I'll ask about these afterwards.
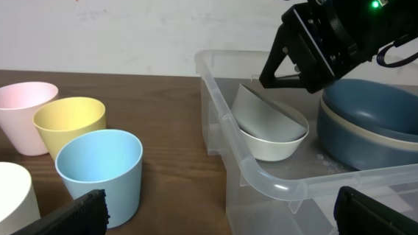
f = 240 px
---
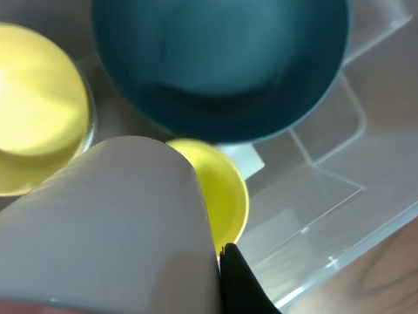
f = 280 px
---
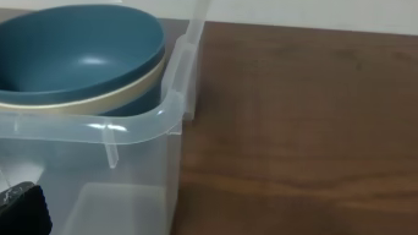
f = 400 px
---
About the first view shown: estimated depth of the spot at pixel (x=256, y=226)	21.1 centimetres
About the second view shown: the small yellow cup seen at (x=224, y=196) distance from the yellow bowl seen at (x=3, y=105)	20.0 centimetres
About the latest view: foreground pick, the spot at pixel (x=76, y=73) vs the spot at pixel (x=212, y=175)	The spot at pixel (x=212, y=175)
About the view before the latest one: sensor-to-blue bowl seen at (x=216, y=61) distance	24.5 centimetres
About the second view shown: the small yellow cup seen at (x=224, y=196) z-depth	16.8 centimetres
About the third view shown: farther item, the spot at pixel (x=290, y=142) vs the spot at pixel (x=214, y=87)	The spot at pixel (x=214, y=87)
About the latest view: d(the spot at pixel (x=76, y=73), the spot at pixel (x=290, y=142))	22.6 centimetres
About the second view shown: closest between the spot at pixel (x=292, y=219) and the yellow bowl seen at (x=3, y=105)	The yellow bowl seen at (x=3, y=105)
